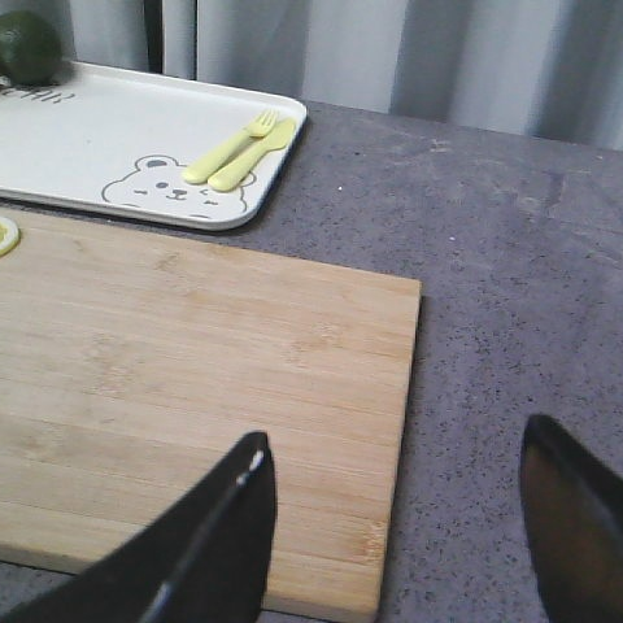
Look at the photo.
To grasp the cutting board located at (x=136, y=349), the jaws have to slide left.
The remaining forward travel before the fingers are even with the cutting board is 9.3 in.
